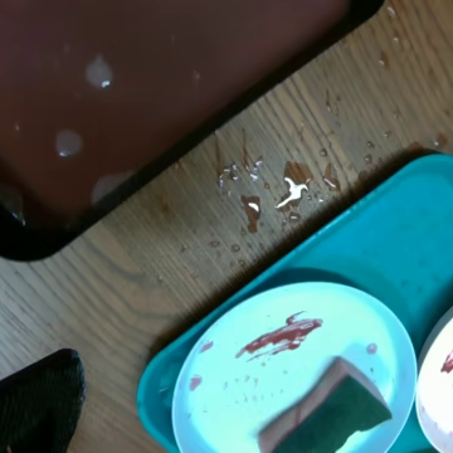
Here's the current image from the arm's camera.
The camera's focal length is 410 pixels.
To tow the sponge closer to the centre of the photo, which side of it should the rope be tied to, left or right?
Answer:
left
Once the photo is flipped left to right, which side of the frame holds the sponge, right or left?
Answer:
left
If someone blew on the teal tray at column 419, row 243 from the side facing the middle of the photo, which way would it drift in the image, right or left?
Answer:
right
